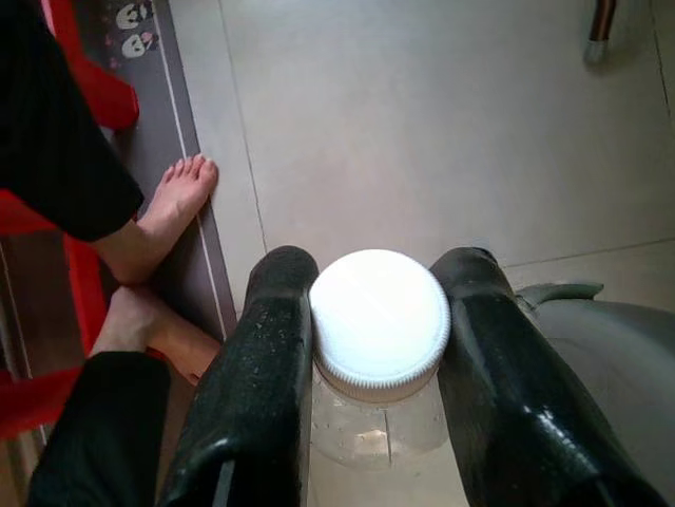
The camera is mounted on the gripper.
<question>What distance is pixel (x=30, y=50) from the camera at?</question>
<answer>15.1 in or so.</answer>
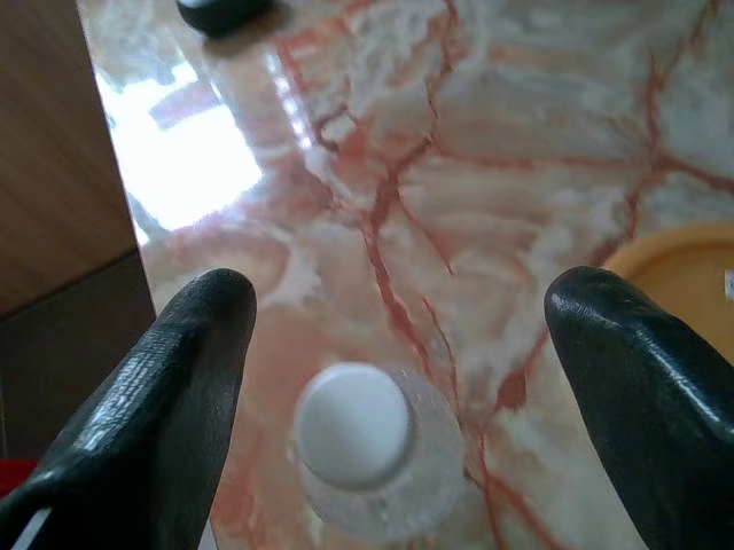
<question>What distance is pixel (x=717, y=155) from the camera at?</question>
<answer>11.3 in or so.</answer>
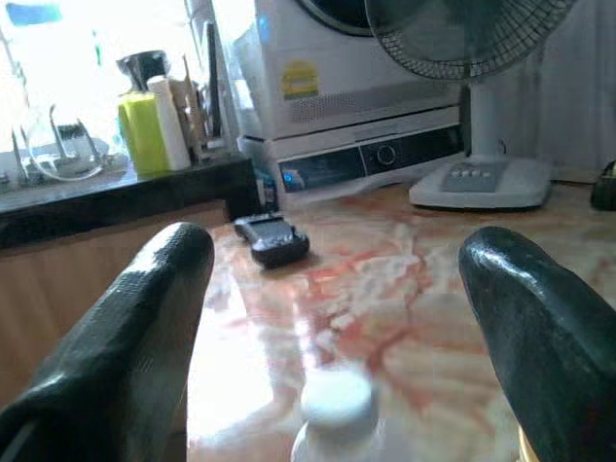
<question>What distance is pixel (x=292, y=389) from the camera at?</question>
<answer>13.9 in or so.</answer>
